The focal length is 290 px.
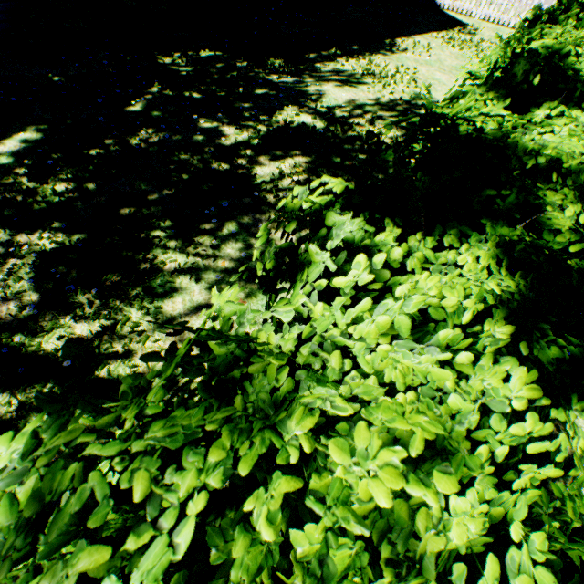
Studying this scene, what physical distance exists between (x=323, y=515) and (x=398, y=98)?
906cm

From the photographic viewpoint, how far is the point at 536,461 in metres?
3.01

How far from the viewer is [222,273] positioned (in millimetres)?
4012

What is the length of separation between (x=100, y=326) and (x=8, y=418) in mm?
1121

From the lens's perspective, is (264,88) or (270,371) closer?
(270,371)

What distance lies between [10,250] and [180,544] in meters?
4.95

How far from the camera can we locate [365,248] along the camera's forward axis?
4.56 ft

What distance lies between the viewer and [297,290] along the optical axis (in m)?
1.13

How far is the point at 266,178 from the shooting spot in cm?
523

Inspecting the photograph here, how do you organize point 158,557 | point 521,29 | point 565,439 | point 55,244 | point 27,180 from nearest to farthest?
1. point 158,557
2. point 565,439
3. point 521,29
4. point 55,244
5. point 27,180

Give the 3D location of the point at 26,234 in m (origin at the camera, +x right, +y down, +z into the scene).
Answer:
(-3.72, -0.81, 4.10)

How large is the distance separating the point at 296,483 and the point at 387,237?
1044 millimetres

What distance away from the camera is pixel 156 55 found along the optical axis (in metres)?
7.76

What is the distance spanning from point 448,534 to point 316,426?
1.56 ft

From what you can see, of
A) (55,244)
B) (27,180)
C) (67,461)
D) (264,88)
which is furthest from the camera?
(264,88)

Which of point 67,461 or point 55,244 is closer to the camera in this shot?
point 67,461

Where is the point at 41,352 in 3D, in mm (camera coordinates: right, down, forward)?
(-2778, 673, 3238)

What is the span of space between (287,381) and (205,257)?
3416 mm

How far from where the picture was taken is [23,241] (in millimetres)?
4062

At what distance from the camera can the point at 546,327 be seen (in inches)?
47.4

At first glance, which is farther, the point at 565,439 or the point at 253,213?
the point at 253,213

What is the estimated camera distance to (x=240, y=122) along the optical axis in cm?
616

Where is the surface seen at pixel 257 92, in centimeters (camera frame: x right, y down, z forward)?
(-82, -479, 702)
